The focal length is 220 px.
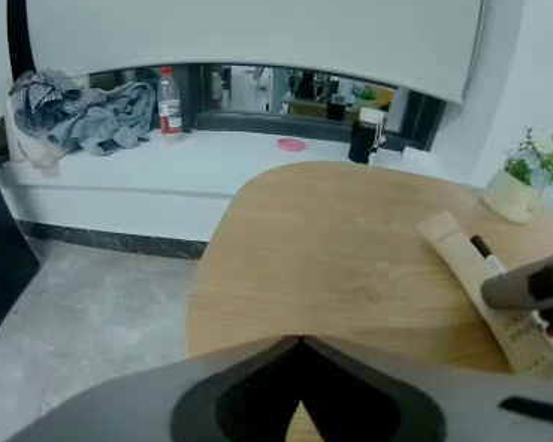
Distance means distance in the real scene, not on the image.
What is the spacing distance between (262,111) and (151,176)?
533 millimetres

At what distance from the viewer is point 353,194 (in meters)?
0.32

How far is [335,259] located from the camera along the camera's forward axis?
209 mm

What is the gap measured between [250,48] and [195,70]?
0.802 feet

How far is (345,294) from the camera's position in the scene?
0.17 meters

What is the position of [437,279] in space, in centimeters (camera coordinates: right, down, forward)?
(15.9, 5.9, 18.9)

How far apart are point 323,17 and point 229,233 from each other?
0.64m

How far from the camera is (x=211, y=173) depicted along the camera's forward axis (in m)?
0.58

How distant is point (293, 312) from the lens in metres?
0.16

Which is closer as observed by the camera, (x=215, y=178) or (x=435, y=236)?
(x=435, y=236)

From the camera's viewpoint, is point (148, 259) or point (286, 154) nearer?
point (286, 154)

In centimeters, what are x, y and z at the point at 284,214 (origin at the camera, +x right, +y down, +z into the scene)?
(1.0, -0.8, 26.4)

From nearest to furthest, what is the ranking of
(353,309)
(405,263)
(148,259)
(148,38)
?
1. (353,309)
2. (405,263)
3. (148,38)
4. (148,259)

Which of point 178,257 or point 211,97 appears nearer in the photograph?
point 178,257

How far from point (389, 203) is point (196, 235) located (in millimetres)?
580

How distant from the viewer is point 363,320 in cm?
15.5

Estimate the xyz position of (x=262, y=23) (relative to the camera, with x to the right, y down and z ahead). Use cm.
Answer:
(-4.9, -54.7, 50.6)

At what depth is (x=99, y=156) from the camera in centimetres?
57.9

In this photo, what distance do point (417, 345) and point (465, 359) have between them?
43 mm

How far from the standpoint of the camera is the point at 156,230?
2.344 ft

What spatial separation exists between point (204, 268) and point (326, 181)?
9.26 inches

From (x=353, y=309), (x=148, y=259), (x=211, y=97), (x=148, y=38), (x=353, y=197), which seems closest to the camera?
(x=353, y=309)

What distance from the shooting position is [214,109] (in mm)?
862
